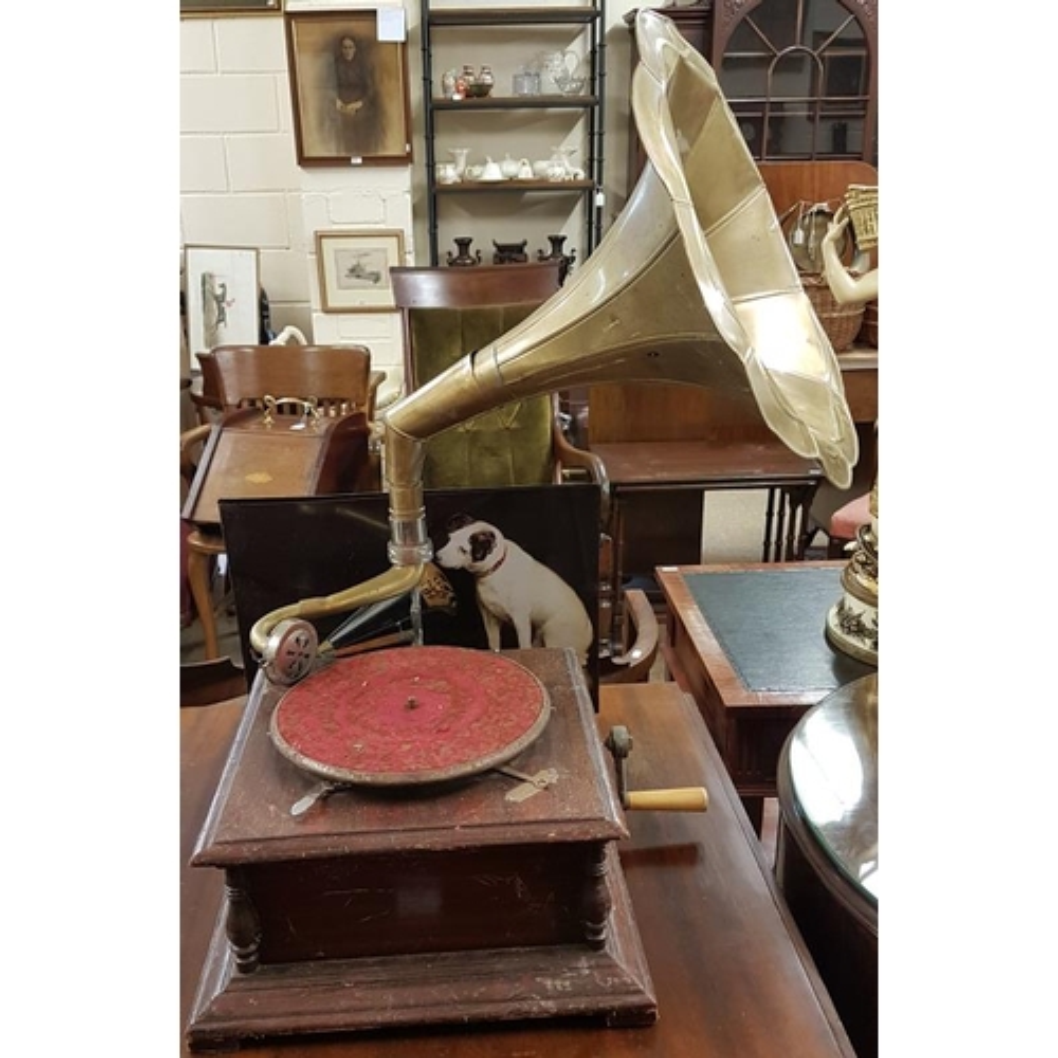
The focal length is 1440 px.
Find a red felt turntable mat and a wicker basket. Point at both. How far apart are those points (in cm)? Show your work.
Red felt turntable mat: pixel (411, 716), depth ≈ 140.9 cm
Wicker basket: pixel (834, 312), depth ≈ 391.2 cm
Difference in the image plane ≈ 121.9 cm
Depth difference = 391.2 − 140.9 = 250.3 cm
Total distance = √(difference in the image plane² + depth difference²) = √(121.9² + 250.3²) = 278.4 cm
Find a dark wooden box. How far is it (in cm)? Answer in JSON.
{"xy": [422, 889], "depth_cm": 134.1}
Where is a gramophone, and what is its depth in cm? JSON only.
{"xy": [502, 748], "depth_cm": 135.0}
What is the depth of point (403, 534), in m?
1.57
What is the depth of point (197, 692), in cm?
197.5
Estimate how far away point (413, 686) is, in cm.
146.3
